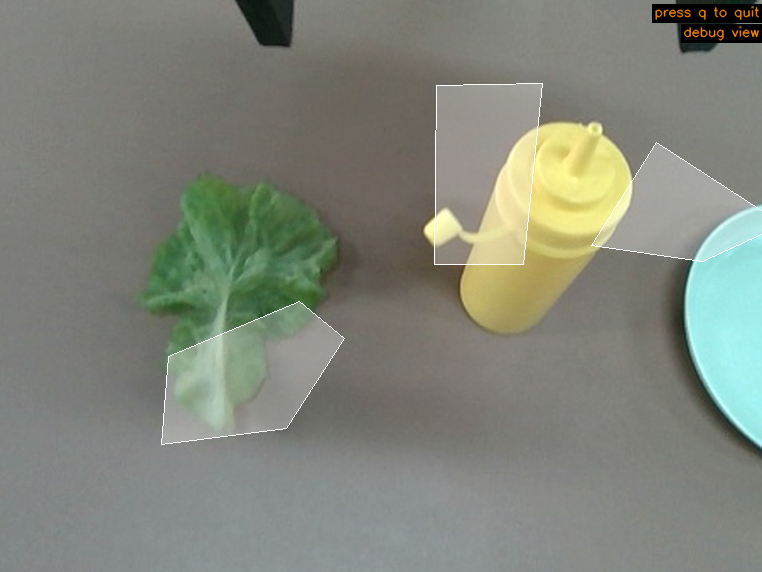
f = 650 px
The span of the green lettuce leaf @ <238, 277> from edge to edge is 11 cm.
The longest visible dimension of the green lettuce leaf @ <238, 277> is 15 cm.
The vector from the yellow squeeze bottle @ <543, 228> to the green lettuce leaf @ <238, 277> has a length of 21 cm.
